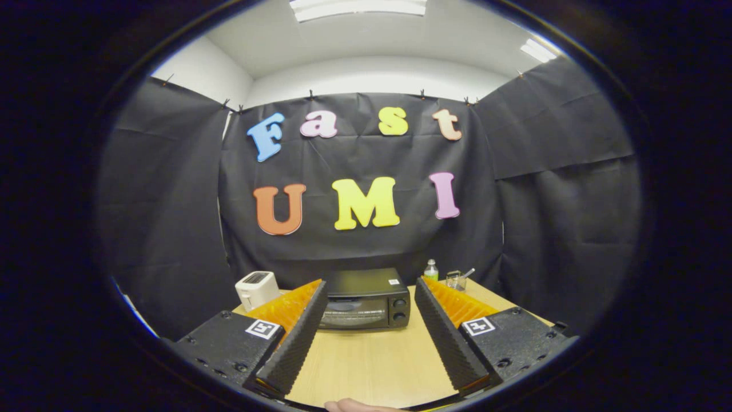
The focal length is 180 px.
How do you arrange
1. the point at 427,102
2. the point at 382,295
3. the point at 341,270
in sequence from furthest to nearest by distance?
the point at 427,102 → the point at 341,270 → the point at 382,295

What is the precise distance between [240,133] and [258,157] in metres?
0.345

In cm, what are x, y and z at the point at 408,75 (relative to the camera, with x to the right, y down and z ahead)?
(34.4, -141.2, 121.8)

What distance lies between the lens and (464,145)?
3.569 feet

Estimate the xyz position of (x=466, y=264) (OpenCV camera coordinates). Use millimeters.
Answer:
(602, 403, 1005)

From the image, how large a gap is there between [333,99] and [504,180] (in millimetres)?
1372

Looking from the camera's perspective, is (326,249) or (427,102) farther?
(427,102)

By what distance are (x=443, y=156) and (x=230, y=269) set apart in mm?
1627

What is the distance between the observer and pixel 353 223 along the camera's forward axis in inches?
39.08

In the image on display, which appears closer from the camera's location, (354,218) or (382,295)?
(382,295)

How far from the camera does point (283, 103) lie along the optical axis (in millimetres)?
1059

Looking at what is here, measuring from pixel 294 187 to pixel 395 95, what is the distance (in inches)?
42.37

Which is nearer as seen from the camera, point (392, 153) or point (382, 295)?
point (382, 295)

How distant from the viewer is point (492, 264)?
100.5 centimetres

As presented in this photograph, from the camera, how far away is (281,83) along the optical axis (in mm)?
1138

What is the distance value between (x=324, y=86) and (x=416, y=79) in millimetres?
815

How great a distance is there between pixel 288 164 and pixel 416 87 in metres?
1.258

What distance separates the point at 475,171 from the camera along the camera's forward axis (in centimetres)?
107.5

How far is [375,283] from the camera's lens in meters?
0.562

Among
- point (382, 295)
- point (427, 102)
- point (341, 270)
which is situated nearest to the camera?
point (382, 295)

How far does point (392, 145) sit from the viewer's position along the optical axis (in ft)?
3.592

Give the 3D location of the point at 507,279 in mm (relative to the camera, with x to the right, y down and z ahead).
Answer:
(946, 560, 916)

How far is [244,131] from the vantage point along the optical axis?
1006 mm
